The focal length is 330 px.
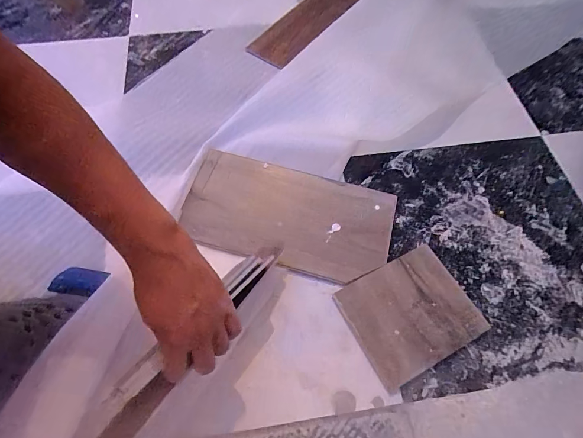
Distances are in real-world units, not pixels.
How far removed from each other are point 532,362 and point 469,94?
45.8 cm

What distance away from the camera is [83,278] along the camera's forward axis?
0.479 metres

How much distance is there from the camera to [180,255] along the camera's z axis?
324mm

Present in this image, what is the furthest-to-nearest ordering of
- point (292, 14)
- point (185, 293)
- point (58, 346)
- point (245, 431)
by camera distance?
point (292, 14) > point (245, 431) > point (58, 346) > point (185, 293)

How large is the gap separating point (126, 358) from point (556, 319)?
1.876 ft

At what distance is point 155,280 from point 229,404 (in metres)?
0.221

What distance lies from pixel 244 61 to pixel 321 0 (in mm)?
222

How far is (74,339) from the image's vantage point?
388 mm

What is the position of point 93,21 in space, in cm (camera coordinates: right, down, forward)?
(-45.7, -45.4, 76.8)

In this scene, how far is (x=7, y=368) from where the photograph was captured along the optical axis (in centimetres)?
37.5

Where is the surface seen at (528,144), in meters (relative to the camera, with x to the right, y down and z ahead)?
(0.430, -0.136, 0.606)

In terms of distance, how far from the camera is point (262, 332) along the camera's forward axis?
0.474 metres

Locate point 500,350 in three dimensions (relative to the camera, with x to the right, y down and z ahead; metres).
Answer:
(0.286, 0.180, 0.456)

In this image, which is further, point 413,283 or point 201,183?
point 201,183

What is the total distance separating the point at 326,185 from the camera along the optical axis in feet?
1.878

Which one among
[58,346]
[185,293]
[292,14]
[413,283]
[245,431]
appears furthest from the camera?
[292,14]

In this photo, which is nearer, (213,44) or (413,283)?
(413,283)

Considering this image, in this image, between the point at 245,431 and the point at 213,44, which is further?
the point at 213,44

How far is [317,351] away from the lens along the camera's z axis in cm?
46.1

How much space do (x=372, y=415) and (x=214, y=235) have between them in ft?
1.094

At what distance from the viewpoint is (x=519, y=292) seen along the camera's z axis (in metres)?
0.491

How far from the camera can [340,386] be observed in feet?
1.442

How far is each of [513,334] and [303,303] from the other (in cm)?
29.6
